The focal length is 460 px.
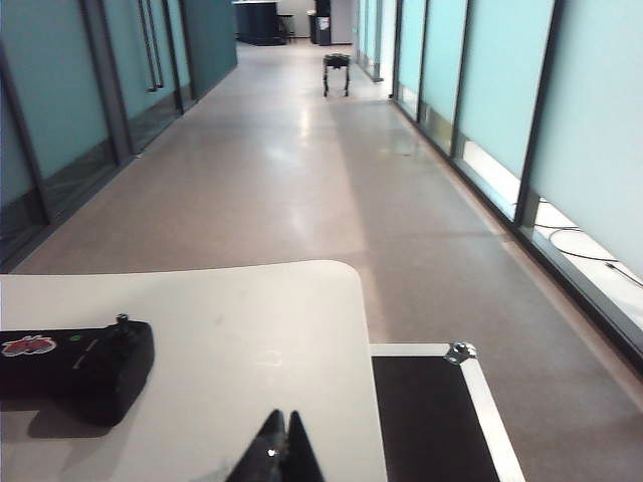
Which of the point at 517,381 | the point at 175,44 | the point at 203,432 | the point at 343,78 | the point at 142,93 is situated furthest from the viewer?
the point at 343,78

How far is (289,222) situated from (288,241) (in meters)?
0.212

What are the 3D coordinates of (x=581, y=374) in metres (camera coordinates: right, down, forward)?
(0.765, 0.406, 1.383)

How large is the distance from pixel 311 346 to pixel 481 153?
261.5cm

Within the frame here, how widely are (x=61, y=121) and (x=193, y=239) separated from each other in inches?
40.07

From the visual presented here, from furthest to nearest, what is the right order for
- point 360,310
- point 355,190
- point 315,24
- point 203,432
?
1. point 315,24
2. point 355,190
3. point 360,310
4. point 203,432

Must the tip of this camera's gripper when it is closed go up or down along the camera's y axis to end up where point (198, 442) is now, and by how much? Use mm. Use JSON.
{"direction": "down", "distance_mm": 122}

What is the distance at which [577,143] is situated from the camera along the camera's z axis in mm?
1697

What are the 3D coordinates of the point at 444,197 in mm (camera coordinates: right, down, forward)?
(681, -245, 2655)

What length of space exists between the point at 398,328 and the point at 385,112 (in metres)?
3.466

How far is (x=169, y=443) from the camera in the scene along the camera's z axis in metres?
0.360

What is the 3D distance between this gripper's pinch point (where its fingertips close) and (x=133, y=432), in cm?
33.3

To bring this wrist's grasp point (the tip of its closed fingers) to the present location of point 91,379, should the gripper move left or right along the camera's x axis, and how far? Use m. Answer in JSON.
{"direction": "left", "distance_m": 0.177}

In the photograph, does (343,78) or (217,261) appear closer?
(217,261)

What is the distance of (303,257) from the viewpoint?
6.693ft

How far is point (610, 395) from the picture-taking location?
130.9 centimetres

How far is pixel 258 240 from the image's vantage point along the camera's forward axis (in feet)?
7.219

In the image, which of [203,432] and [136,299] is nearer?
[203,432]

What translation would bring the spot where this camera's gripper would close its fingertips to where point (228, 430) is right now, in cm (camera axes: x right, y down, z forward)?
(-7.1, 11.7, 27.4)

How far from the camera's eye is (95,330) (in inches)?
17.46

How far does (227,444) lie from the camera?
0.358 meters

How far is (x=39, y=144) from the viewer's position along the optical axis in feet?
7.341

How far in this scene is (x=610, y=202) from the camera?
1522 millimetres

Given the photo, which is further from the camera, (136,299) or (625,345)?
(625,345)

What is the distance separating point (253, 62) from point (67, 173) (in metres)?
4.984

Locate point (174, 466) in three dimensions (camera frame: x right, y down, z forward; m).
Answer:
(-0.114, 0.169, 0.342)

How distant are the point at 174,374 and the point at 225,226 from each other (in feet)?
6.455
